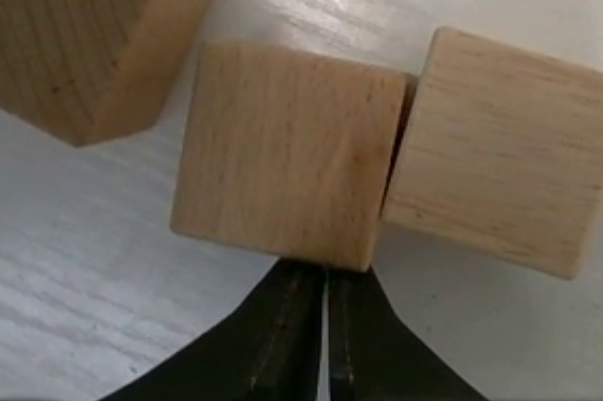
1. From the camera's view, which of the two is not the rightmost: the light-tan block seen at (288, 144) or the brown block seen at (61, 22)?
The brown block
2. If the image's left-right axis were kept as is, which side of the light-tan block seen at (288, 144) would the brown block seen at (61, 22) be on: left or right?
Left
